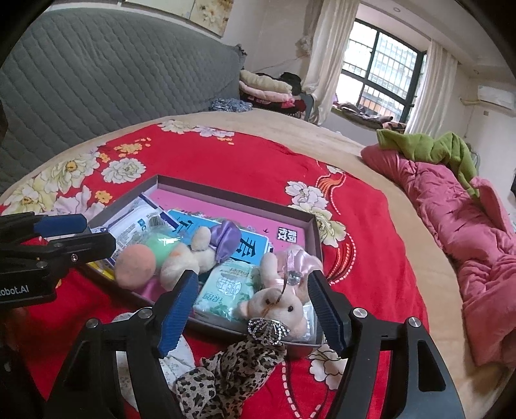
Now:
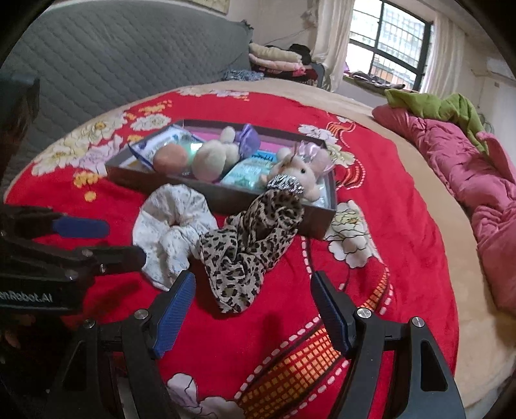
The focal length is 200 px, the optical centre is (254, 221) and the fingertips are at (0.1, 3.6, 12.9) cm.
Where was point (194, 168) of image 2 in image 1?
[163, 280]
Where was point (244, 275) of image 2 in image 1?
[224, 416]
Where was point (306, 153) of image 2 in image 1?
[295, 268]
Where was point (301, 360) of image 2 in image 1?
out of view
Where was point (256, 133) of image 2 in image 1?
[236, 229]
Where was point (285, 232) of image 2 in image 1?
[265, 373]
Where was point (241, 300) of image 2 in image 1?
out of view
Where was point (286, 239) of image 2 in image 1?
[265, 377]
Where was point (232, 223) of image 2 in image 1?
[208, 368]
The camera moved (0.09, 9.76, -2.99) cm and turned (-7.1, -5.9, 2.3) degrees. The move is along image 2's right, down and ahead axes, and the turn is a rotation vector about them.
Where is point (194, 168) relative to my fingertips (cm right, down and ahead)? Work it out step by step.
Same point in image 1: (163, 280)
Lens distortion: too large to triangulate
Depth by eye ~ 21.0 cm
Right of the camera ~ -6.7 cm
Down from the camera ~ -5.9 cm
From the fingertips = (right, down, depth) - fingertips = (-6.7, -5.9, 21.0) - (0.1, 3.6, 12.9) = (-6.8, -9.5, 8.1) cm
Is that point where the fingertips would close? no
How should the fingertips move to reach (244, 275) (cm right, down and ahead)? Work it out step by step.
Same point in image 1: (224, 416)
Lens distortion: too large to triangulate
Depth by eye ~ 14.3 cm
Right of the camera = (x - centre x) * depth / focal length = (244 - 254) * 14.3 / 200 = -0.7 cm
Down from the camera = (y - centre y) * depth / focal length = (275 - 221) * 14.3 / 200 = 3.9 cm
From the fingertips = (right, down, depth) - fingertips = (-0.7, 3.9, 14.3) - (0.1, 3.6, 12.9) = (-0.8, 0.3, 1.4) cm
Is that point where the fingertips would close? maybe
